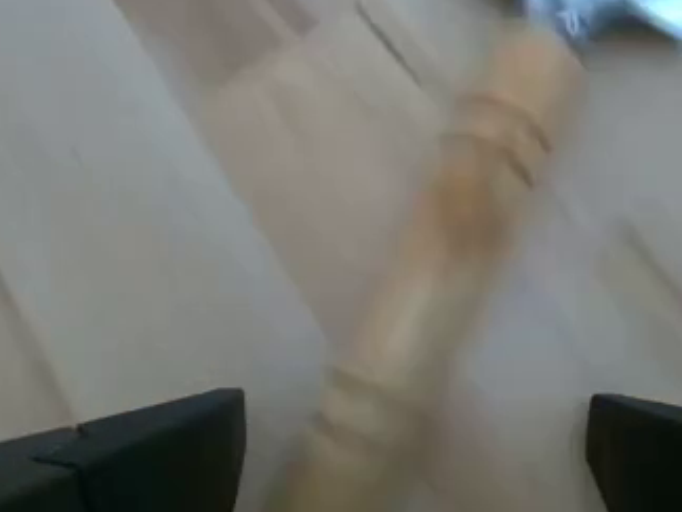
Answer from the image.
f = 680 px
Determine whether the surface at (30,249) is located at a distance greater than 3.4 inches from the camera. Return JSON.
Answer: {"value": true}
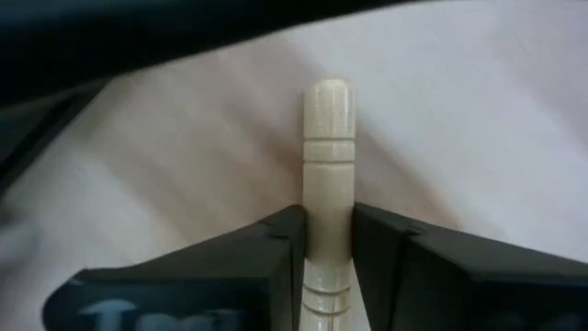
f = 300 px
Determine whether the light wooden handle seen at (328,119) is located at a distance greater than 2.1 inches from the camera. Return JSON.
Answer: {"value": true}
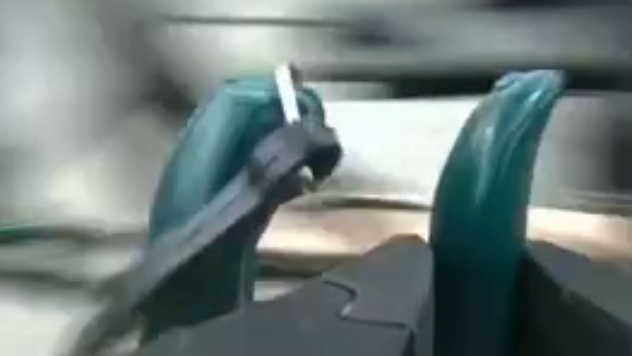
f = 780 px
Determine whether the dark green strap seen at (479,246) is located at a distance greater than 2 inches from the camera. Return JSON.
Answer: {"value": true}
